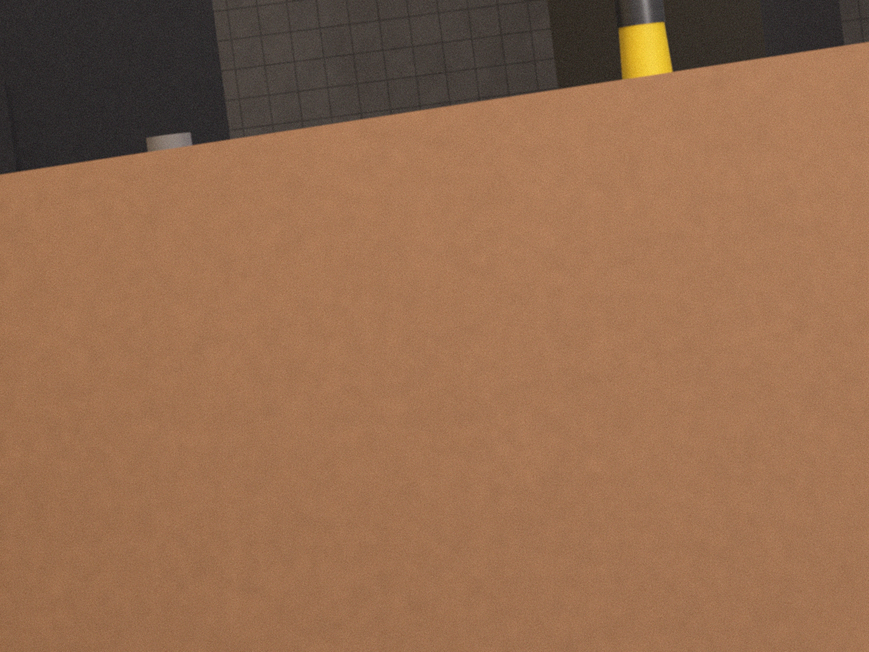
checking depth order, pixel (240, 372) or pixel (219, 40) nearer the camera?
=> pixel (240, 372)
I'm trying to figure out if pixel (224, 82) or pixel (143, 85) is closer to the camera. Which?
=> pixel (143, 85)
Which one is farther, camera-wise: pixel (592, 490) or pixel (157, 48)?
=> pixel (157, 48)
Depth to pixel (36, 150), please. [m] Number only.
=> 1.98
